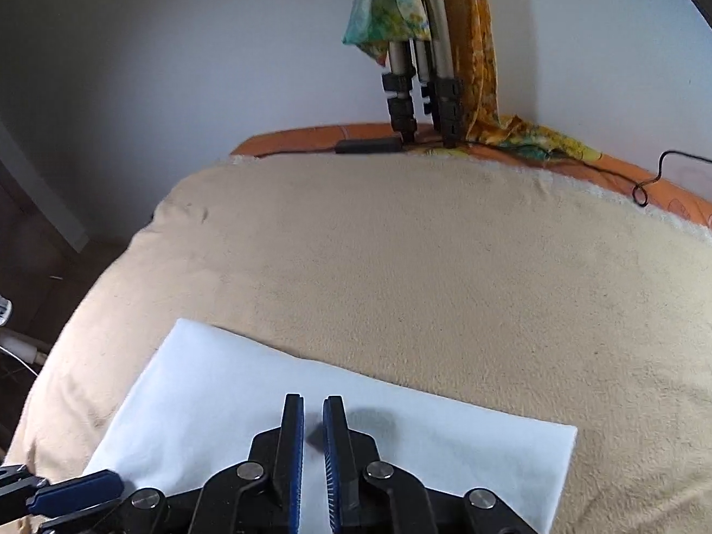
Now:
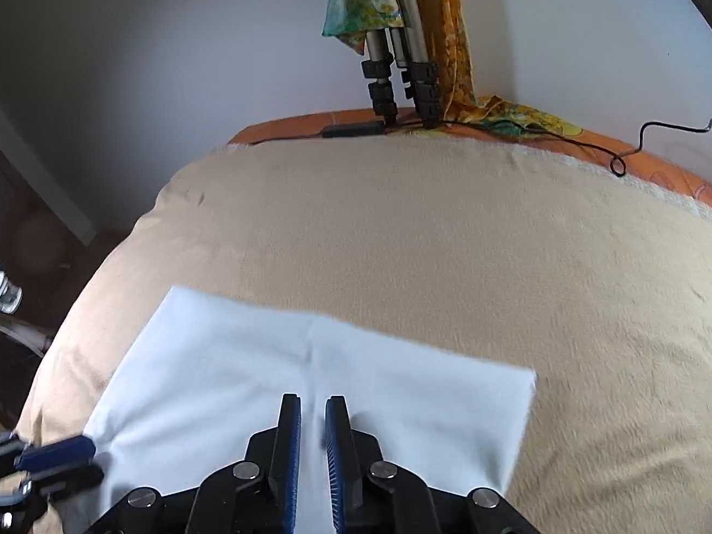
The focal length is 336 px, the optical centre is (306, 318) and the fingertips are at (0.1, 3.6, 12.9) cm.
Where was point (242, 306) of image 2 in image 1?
[258, 344]
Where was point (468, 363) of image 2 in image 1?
[514, 419]
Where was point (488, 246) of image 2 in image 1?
[520, 284]
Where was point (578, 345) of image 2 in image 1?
[611, 391]
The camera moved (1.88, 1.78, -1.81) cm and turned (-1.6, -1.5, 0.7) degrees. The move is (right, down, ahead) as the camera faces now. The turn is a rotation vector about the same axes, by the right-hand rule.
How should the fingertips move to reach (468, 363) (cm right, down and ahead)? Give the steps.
In image 1: (514, 419)
Lens distortion: too large to triangulate
Estimated depth ≈ 13.0 cm
Right of the camera ≈ 6.9 cm
Down from the camera ≈ 1.9 cm
Offset = (right, down, depth) − fingertips = (6.9, 1.9, 13.0) − (0.1, 3.6, 12.9) = (6.8, -1.7, 0.1) cm
Between the fingers? no
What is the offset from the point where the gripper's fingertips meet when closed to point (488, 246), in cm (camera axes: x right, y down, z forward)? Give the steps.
In image 1: (520, 284)
Lens distortion: too large to triangulate
Estimated depth ≈ 17.8 cm
Right of the camera ≈ 11.0 cm
Down from the camera ≈ -4.3 cm
Offset = (right, down, depth) − fingertips = (11.0, -4.3, 17.8) − (0.1, 3.6, 12.9) = (10.9, -7.9, 4.9) cm
Between the fingers? no
